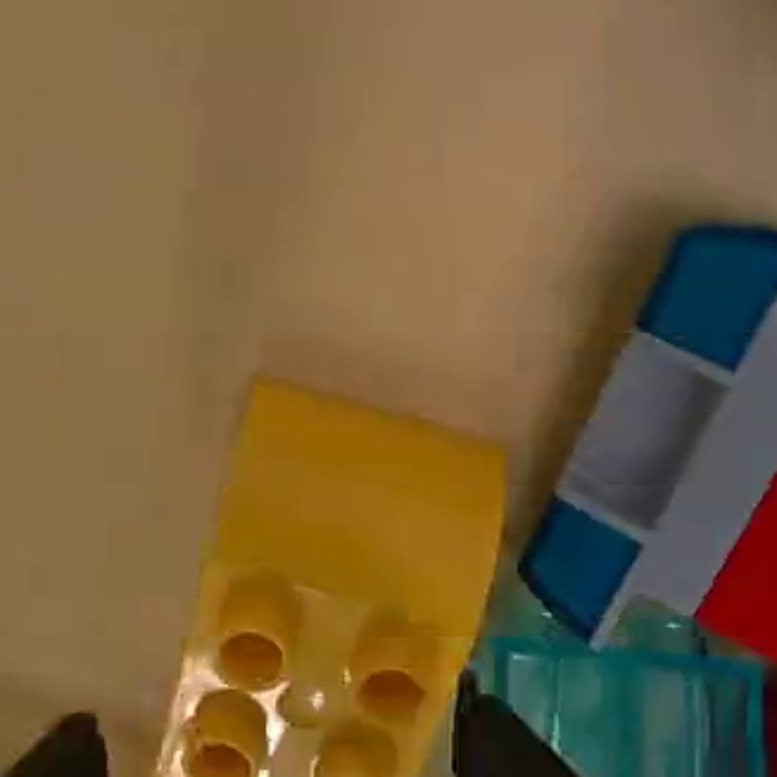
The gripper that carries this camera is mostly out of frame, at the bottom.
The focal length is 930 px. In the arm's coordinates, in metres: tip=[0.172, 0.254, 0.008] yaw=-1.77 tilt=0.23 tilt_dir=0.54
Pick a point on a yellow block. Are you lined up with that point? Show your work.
Yellow block: pixel (336, 614)
Spot straight below the gripper: (301, 673)
Offset right in the picture ≈ 0.004 m
Offset up in the picture ≈ 0.008 m
Picture right, in the arm's axes = (cos(yaw), sin(yaw)) = (cos(-1.77), sin(-1.77)) = (-0.198, -0.980)
Picture up, in the arm's axes = (-sin(yaw), cos(yaw)) = (0.980, -0.198)
Move = offset right · picture right + offset up · picture up = 0.004 · (-0.198, -0.980) + 0.008 · (0.980, -0.198) = (0.007, -0.006) m
New position = tip + move = (0.172, 0.254) + (0.007, -0.006) = (0.179, 0.248) m
Distance to move = √(0.007² + (-0.006)²) = 0.009 m
Lined up (within 0.02 m)? 0.009 < 0.02, so yes
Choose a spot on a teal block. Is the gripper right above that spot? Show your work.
Teal block: pixel (637, 754)
Spot straight below the gripper: (301, 673)
Offset right in the picture ≈ 0.041 m
Offset up in the picture ≈ -0.013 m
Picture right, in the arm's axes = (cos(yaw), sin(yaw)) = (cos(-1.77), sin(-1.77)) = (-0.198, -0.980)
Picture up, in the arm's axes = (-sin(yaw), cos(yaw)) = (0.980, -0.198)
Move = offset right · picture right + offset up · picture up = 0.041 · (-0.198, -0.980) + (-0.013) · (0.980, -0.198) = (-0.021, -0.038) m
New position = tip + move = (0.172, 0.254) + (-0.021, -0.038) = (0.151, 0.216) m
Distance to move = √((-0.021)² + (-0.038)²) = 0.043 m
Lined up (within 0.02 m)? 0.043 ≥ 0.02, so no
